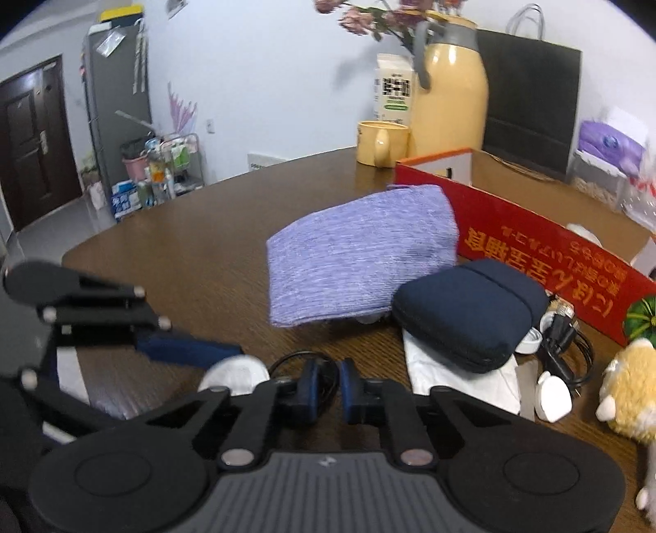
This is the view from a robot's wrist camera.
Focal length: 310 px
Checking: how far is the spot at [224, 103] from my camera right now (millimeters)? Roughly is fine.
It's 1211 mm away.
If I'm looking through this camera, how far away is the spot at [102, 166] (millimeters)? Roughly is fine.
Approximately 1883 mm.
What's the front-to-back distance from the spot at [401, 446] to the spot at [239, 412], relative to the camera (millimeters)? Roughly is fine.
Depth difference is 23 mm.
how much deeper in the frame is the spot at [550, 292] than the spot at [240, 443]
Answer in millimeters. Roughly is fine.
Approximately 157 mm.
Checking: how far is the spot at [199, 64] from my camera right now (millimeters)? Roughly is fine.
Looks like 1196 mm.
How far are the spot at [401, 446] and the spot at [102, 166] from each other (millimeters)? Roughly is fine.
I get 2893 mm.
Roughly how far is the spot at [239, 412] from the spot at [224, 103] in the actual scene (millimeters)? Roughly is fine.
1566 mm
